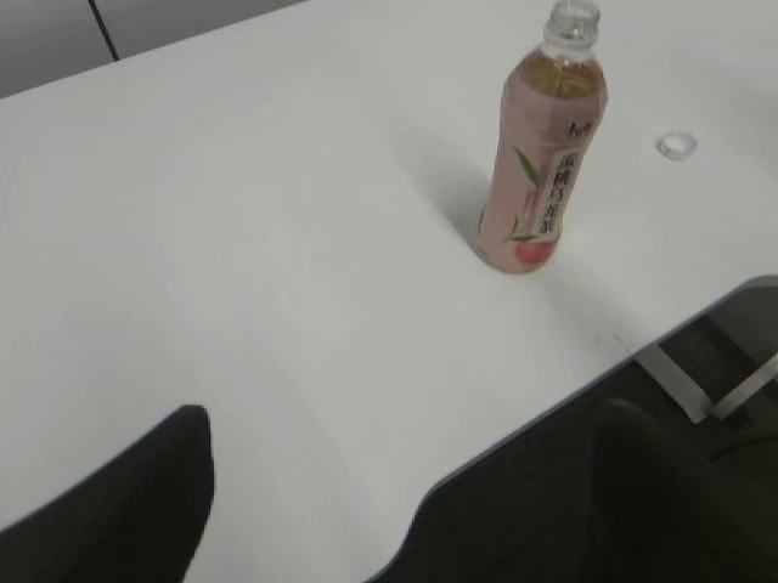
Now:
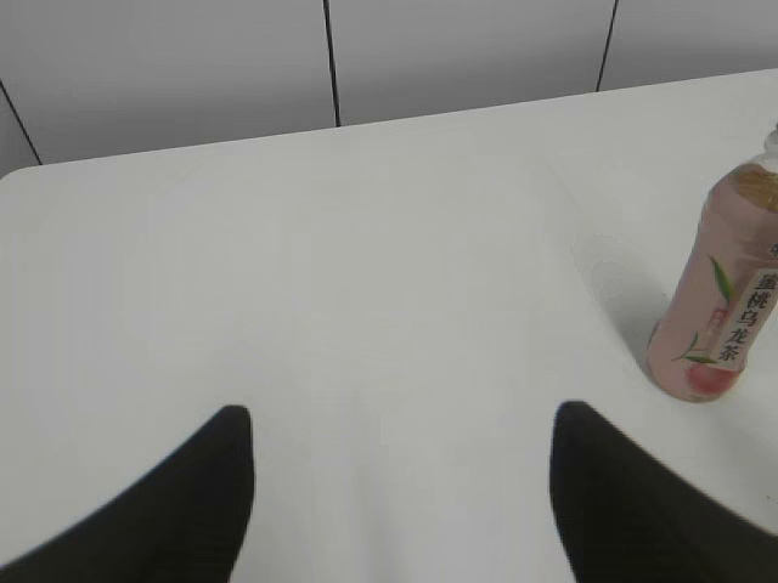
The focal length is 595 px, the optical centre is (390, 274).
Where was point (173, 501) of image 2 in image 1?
on the gripper
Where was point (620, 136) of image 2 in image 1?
[416, 13]
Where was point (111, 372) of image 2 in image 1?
out of view
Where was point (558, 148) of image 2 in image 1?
[359, 39]
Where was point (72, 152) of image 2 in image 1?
out of view
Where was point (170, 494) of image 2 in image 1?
on the gripper
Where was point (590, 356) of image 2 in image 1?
[432, 255]
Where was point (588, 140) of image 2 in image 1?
[387, 23]
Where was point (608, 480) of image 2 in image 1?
on the gripper
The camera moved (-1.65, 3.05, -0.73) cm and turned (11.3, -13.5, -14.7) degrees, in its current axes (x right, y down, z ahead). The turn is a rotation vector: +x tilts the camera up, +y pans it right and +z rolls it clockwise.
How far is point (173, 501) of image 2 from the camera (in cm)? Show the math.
Same point in image 1: it moves with the camera, so can't triangulate
Depth by eye: about 8.0 cm
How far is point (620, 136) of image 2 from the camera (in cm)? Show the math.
Same point in image 1: (416, 13)
Lens distortion: small
With the camera's turn undone = (416, 13) rotated by (-11.3, 13.5, 14.7) degrees = (604, 166)
Shift in y = 166 - 136 = 30 px
Pixels from centre = 166 - 274 = -108 px
Depth = (focal length * move down - pixels from centre * move ahead) / shift = (595 * 3.05 - (-108) * (-0.73)) / 30 = (1814.75 - 78.84) / 30 = 1735.91 / 30 = 57.9 cm
